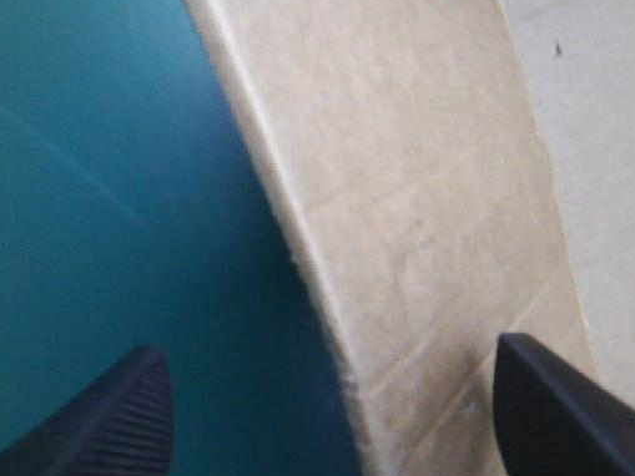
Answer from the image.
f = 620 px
| the point at (69, 188) observed depth (meters) | 0.201 |
| the point at (618, 459) or the point at (573, 116) in front | point at (618, 459) |
| the point at (503, 437) distance from lens (meters) | 0.115 |
| depth to the point at (630, 475) (meters) | 0.071 |
| distance camera to the point at (66, 54) (meters) | 0.195 |
| the point at (634, 388) camera distance (meters) | 0.214 |
